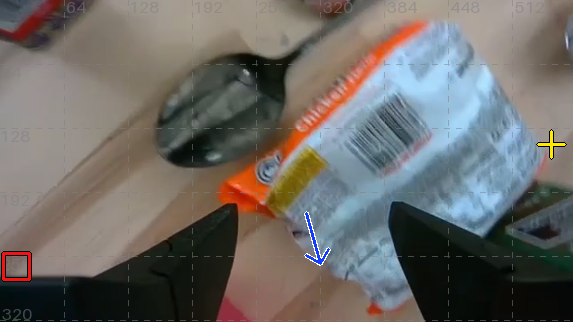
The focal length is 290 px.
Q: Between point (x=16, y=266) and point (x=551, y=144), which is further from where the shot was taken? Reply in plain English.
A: I'd go with point (x=551, y=144).
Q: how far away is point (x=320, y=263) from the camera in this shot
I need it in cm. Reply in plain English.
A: Depth: 16.4 centimeters.
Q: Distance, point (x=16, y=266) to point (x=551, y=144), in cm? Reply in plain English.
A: Looks like 30.2 centimeters.
